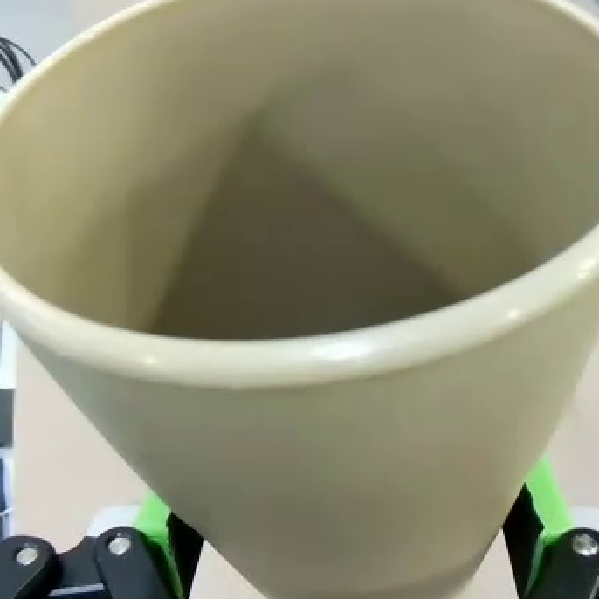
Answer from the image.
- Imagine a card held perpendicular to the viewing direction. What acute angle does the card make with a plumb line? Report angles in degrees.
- 57 degrees
